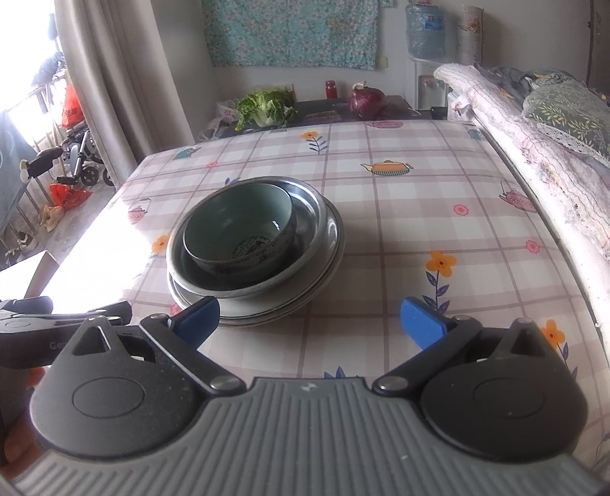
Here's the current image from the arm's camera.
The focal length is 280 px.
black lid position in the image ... Not visible.
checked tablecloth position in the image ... <400, 237>
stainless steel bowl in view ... True.
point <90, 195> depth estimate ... 1676 millimeters.
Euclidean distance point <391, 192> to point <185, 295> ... 286 millimeters.
